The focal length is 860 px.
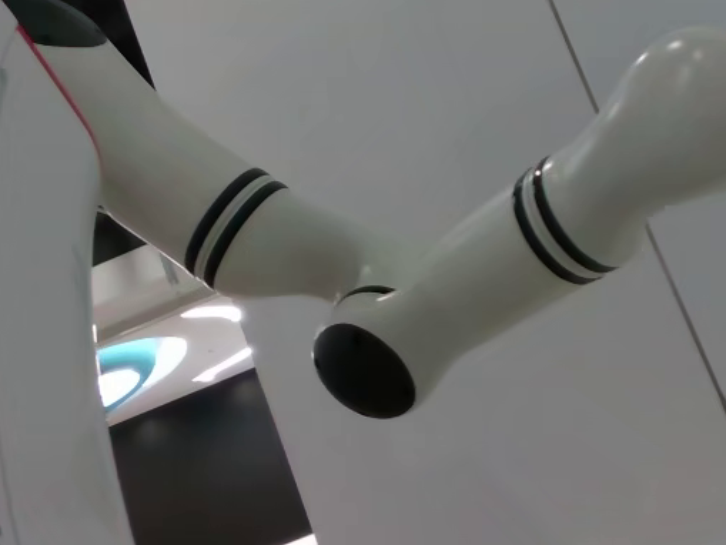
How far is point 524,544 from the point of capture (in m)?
0.748

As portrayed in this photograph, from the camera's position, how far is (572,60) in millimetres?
762

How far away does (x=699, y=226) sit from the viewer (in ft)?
2.414

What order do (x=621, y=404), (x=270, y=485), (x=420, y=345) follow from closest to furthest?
1. (x=420, y=345)
2. (x=621, y=404)
3. (x=270, y=485)

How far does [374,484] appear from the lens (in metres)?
0.791

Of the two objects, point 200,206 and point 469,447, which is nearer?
point 200,206

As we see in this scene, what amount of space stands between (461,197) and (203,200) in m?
0.329

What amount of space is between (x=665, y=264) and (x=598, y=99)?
157 mm

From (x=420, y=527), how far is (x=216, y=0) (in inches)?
20.82

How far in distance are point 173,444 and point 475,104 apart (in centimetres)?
291.9

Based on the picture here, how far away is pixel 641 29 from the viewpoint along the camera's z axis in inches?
29.56

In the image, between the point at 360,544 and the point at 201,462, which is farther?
the point at 201,462

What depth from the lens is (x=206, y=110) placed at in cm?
84.1

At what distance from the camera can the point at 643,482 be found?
0.734 m

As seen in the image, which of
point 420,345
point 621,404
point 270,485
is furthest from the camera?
point 270,485

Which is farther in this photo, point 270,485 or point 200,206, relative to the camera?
point 270,485

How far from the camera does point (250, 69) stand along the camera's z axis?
0.832 meters

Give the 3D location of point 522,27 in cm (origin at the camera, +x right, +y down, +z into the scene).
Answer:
(14.3, -22.0, 77.3)

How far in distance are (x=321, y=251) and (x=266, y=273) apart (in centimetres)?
3.5

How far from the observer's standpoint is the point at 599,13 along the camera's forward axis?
0.759m

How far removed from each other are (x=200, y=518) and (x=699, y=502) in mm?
2941

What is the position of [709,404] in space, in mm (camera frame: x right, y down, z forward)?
(295, 112, 727)

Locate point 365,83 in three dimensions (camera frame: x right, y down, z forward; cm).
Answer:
(0.3, -17.5, 80.2)
